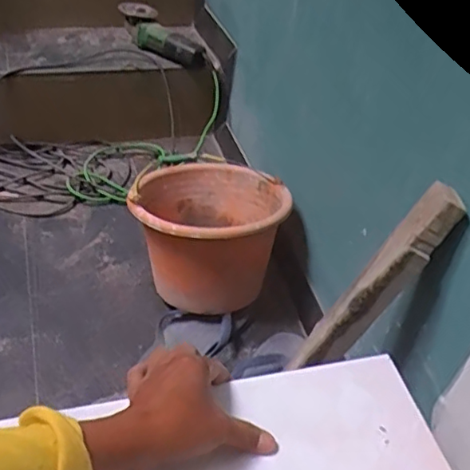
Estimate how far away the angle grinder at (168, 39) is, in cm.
143.7
